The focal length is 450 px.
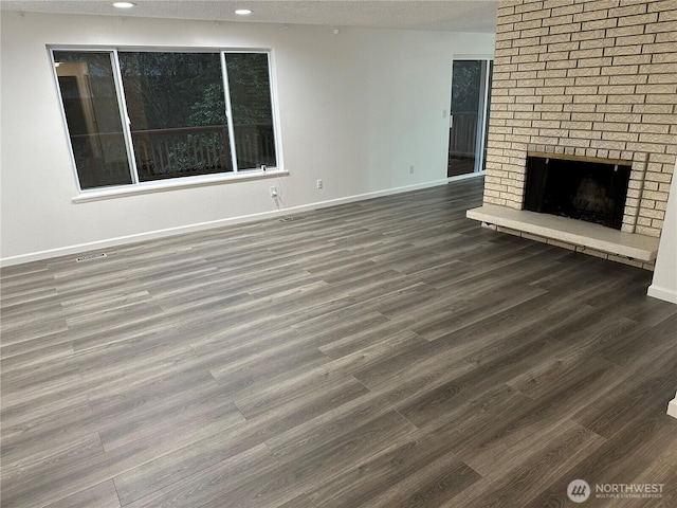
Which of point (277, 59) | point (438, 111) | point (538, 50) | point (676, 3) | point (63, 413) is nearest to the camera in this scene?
point (63, 413)

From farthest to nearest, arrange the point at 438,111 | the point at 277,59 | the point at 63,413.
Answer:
the point at 438,111, the point at 277,59, the point at 63,413

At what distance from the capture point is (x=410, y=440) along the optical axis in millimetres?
2064

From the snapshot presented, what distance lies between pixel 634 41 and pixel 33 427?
503 centimetres

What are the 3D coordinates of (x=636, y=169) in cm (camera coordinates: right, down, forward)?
(258, -73, 386)

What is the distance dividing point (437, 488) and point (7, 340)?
304 cm

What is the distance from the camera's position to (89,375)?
8.79 ft

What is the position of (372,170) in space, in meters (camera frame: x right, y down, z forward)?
(0.52, -1.27, 6.79)

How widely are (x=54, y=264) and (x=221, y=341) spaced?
2694 millimetres

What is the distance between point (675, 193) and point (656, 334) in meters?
1.01

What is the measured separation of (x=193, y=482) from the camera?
1880mm

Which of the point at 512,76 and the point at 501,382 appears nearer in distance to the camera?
the point at 501,382

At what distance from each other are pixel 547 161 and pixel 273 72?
3.39 metres

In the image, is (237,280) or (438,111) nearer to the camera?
(237,280)

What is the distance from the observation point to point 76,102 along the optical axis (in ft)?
15.3

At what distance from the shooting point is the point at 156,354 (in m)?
2.88

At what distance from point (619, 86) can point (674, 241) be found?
152cm

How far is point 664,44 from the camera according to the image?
11.7 ft

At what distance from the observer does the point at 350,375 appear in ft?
8.41

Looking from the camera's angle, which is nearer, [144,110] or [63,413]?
[63,413]

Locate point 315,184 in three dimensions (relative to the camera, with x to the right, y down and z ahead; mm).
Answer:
(-321, -977, 6277)

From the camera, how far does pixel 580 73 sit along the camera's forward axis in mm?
4145

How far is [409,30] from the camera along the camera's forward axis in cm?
645
